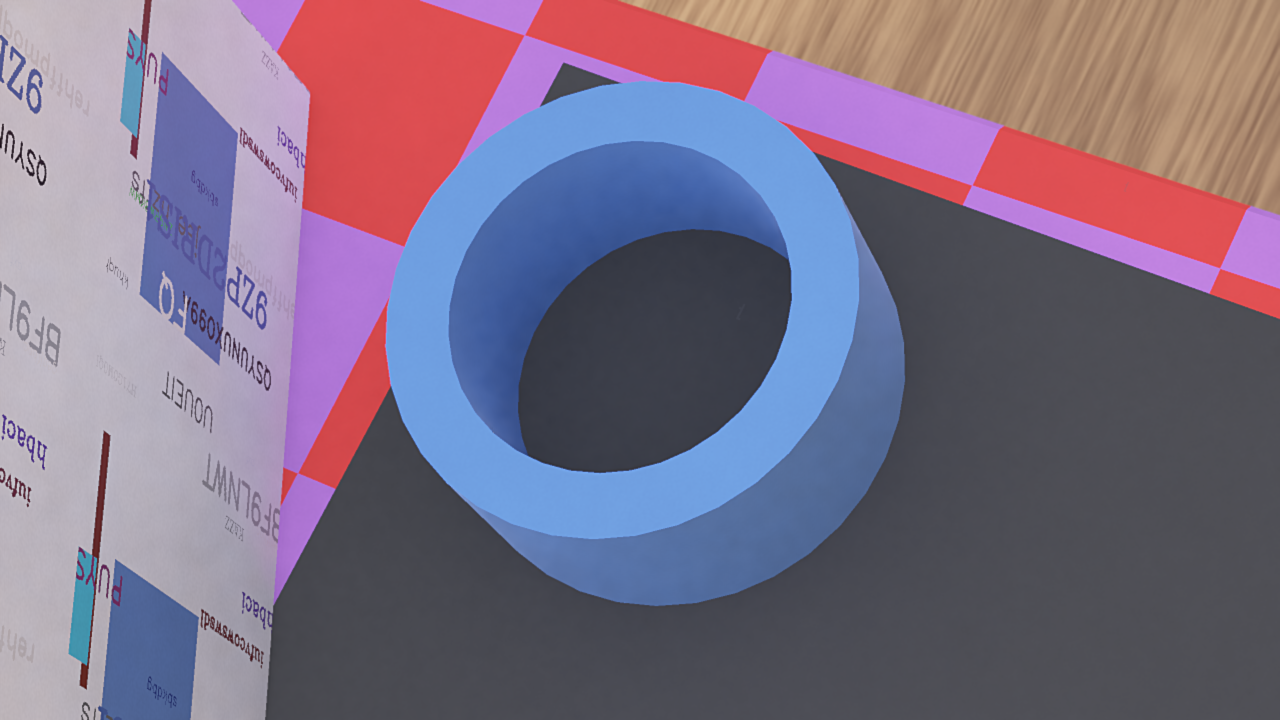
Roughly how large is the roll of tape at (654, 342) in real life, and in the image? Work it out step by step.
True size: about 11.4 cm
Endpoints: (468, 156), (838, 526)
Apparent size = sqrt((838 - 468)^2 + (526 - 156)^2) = 523 px
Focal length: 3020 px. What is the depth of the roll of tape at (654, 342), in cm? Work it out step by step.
Depth = focal length * true size / apparent size = 3020 * 11.4 / 523 = 65.8 cm
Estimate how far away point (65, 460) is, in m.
0.594
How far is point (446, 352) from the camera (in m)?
0.647
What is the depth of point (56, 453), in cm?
59.1
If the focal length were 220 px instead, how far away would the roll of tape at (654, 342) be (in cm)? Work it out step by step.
Depth = focal length * true size / apparent size = 220 * 11.4 / 523 = 4.8 cm
